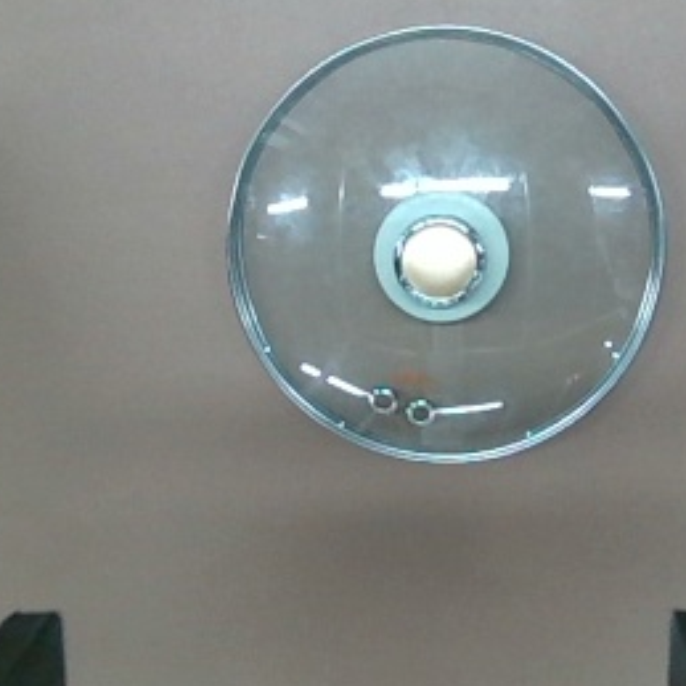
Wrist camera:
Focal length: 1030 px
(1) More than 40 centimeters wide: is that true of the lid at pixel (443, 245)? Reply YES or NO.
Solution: NO
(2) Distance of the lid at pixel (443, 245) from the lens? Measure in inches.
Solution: It's roughly 20.8 inches from the lens.
